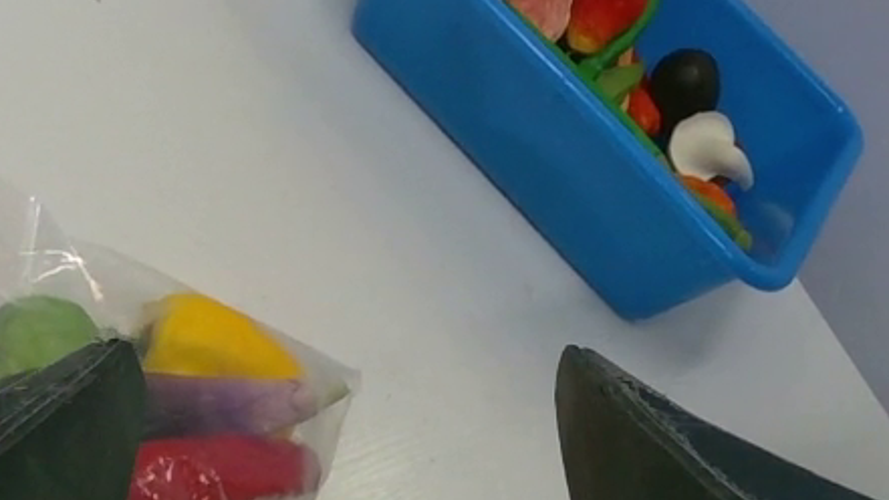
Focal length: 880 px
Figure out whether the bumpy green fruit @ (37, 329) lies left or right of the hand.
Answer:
Left
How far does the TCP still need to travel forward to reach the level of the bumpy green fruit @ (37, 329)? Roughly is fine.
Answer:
Approx. 14cm
